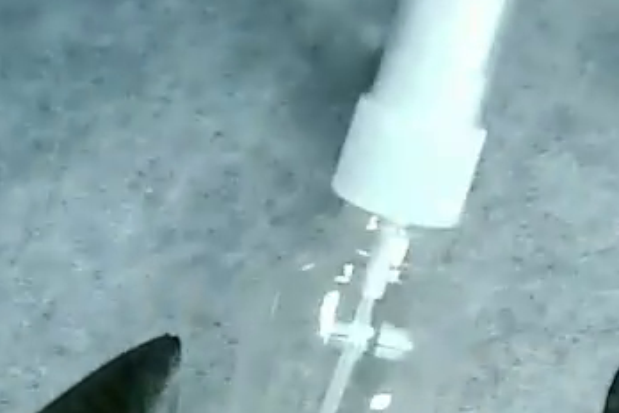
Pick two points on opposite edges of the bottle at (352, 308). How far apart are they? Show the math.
Physical span ≈ 4.3 cm
Edge pixels: (276, 279), (461, 350)
Apparent span = √((461 − 276)² + (350 − 279)²) = 198 px
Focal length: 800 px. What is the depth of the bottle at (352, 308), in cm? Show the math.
Distance from the camera = focal length × physical span / apparent span = 800 × 4.3 / 198 = 17.4 cm
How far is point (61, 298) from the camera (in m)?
0.17
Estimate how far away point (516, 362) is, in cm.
17.3
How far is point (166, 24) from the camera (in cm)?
14.5
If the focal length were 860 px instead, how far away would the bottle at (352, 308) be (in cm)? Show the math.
Distance from the camera = focal length × physical span / apparent span = 860 × 4.3 / 198 = 18.7 cm
